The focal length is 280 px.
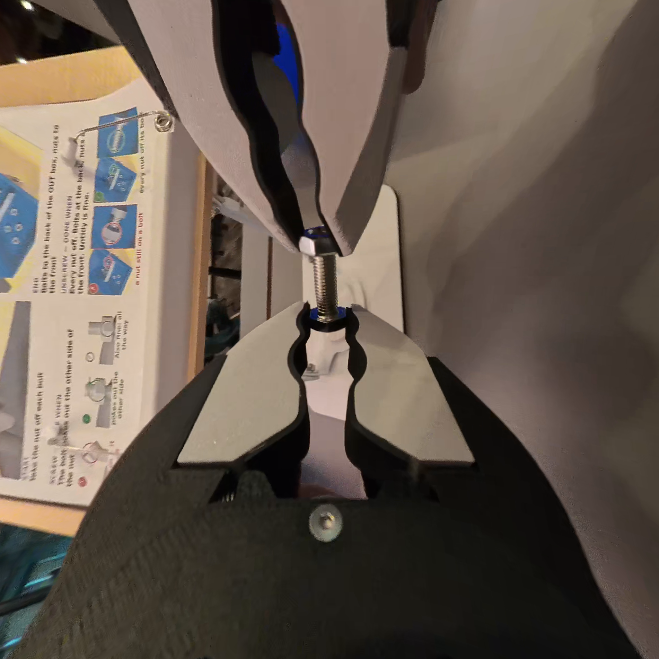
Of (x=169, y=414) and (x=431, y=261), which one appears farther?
(x=431, y=261)

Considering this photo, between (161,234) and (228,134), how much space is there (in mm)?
99

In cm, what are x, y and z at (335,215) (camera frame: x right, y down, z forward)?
(0.2, -3.6, 8.7)

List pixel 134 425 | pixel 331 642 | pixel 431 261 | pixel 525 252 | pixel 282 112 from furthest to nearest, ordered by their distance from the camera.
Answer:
pixel 431 261 → pixel 134 425 → pixel 525 252 → pixel 282 112 → pixel 331 642

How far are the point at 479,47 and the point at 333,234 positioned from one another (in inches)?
8.34

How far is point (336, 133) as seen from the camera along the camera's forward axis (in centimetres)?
7.3

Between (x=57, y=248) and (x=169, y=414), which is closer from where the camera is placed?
(x=169, y=414)

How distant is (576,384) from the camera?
0.142 m

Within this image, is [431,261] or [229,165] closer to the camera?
[229,165]

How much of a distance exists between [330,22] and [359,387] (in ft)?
0.285

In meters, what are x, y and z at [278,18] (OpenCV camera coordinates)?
(-0.018, -0.112, 0.099)

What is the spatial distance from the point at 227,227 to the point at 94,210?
4.180m

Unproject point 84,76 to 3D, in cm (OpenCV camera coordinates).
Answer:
(-17.6, -18.2, 20.0)

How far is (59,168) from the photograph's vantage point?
0.199 metres

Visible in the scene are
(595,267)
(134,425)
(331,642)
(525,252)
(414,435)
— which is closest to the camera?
(331,642)

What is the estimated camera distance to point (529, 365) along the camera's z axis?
15.9cm

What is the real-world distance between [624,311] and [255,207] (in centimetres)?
16.8

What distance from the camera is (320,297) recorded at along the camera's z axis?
4.72 inches

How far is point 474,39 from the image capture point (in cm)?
19.3

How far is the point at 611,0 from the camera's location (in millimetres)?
136

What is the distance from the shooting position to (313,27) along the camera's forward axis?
6.2cm

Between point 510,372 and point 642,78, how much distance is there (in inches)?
5.88

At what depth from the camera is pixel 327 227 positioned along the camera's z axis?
0.304 ft
